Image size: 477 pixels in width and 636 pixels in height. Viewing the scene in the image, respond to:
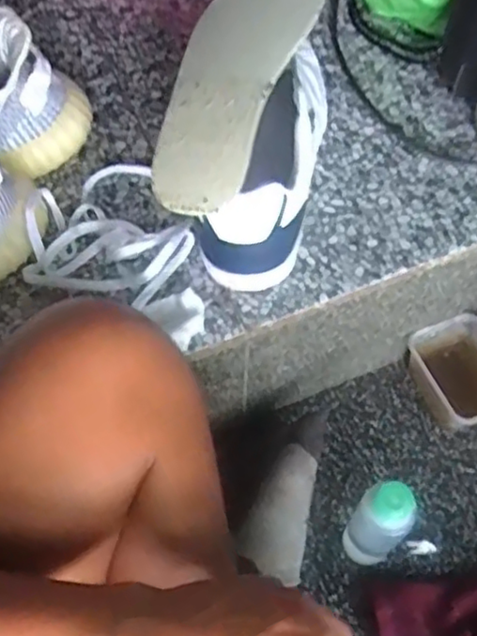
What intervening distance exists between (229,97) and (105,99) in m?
0.209

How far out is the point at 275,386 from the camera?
645 millimetres

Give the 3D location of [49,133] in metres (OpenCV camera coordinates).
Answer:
(-0.161, -0.155, 0.588)

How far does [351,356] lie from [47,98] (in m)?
0.356

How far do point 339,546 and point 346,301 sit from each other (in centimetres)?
23.3

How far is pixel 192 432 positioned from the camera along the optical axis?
44.2cm

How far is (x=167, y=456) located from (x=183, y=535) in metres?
0.052

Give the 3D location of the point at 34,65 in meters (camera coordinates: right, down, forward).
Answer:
(-0.160, -0.196, 0.549)

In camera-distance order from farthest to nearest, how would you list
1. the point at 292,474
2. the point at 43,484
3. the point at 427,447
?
1. the point at 427,447
2. the point at 292,474
3. the point at 43,484

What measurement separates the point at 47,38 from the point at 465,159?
42.8cm

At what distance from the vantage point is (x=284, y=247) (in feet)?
1.738

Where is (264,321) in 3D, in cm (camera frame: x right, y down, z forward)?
(2.0, 0.4, 54.4)

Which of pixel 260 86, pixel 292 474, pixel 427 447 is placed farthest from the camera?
pixel 427 447

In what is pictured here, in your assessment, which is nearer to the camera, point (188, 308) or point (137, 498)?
point (137, 498)

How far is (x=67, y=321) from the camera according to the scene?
0.429 meters

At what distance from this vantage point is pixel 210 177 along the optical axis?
0.487 m

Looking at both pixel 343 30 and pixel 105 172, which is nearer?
pixel 105 172

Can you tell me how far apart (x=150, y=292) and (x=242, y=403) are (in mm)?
159

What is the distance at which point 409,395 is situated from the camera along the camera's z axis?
705 mm

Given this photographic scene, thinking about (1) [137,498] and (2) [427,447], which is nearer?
(1) [137,498]

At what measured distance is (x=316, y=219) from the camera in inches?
23.48

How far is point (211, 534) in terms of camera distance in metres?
0.431

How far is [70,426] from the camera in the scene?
39.6 centimetres
